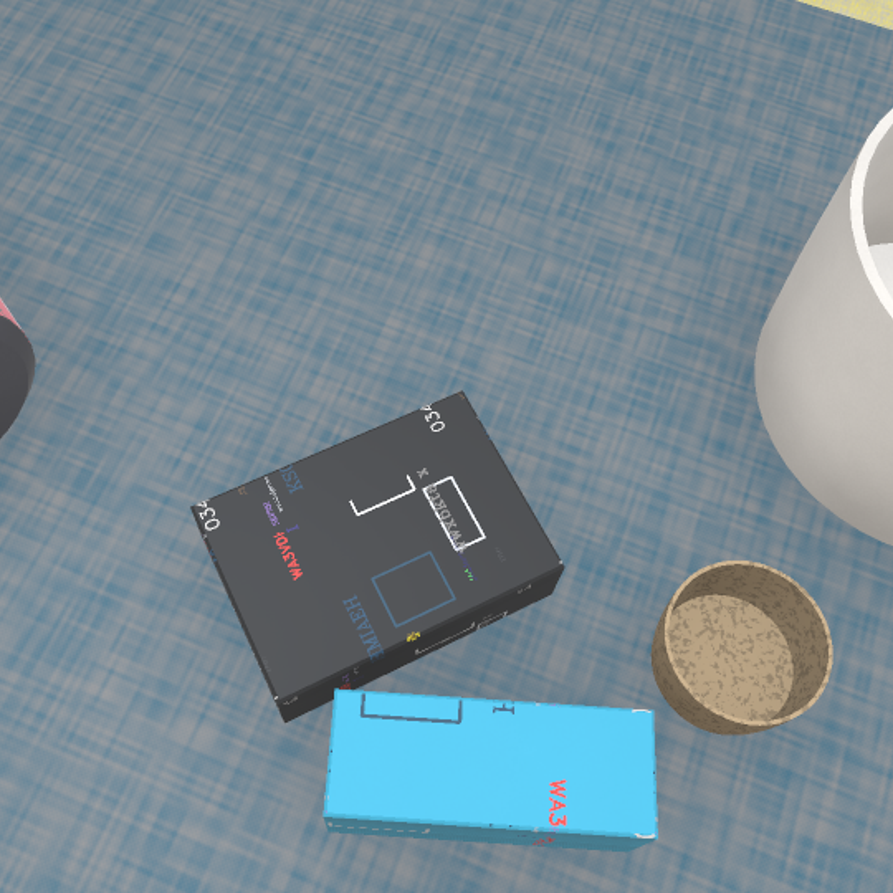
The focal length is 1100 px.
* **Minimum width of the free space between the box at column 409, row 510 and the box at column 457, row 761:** 5 mm
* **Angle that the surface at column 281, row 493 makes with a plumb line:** 90°
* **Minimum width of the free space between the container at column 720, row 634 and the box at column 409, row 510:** 28 mm
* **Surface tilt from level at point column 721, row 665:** 0°
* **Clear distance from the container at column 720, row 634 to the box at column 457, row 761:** 13 mm
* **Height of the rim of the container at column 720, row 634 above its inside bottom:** 21 mm
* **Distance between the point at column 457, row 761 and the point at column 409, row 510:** 66 mm
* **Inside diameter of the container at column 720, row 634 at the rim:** 40 mm
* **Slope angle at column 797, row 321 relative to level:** 89°
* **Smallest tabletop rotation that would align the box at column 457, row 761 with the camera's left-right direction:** 3°
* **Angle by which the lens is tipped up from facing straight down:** 25°
